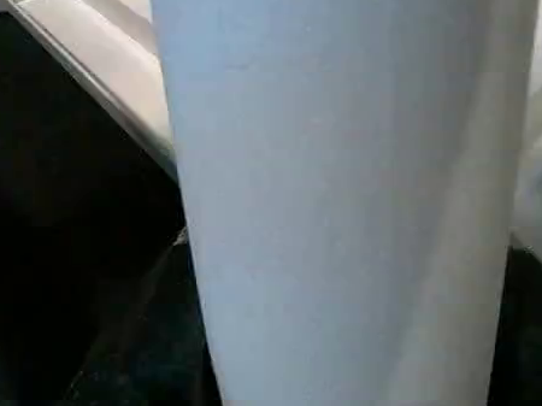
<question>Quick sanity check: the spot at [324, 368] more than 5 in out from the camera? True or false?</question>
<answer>false</answer>
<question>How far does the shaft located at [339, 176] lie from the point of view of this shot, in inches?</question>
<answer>That's 2.1 in.</answer>
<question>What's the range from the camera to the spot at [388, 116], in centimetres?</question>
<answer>Looks like 5.1 cm.</answer>
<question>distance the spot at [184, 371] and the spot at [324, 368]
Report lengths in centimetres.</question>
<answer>Roughly 1.9 cm in a straight line.</answer>
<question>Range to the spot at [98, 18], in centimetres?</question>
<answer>Approximately 36.8 cm.</answer>
